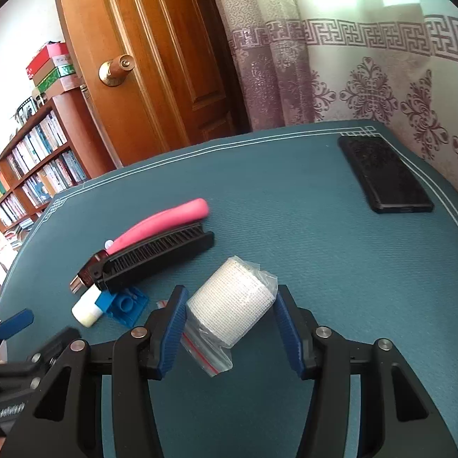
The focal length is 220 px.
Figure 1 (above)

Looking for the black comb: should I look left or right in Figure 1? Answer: left
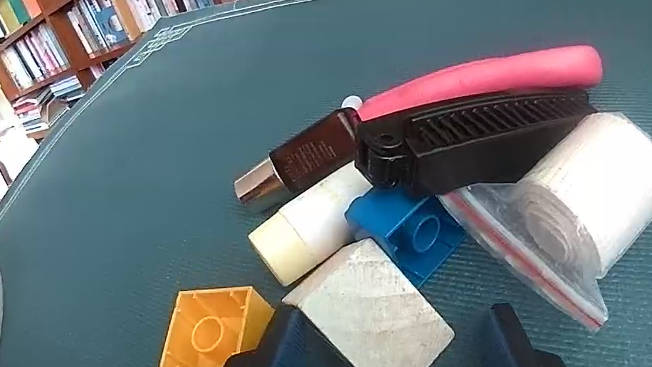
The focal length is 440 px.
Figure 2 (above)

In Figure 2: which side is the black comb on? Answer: right
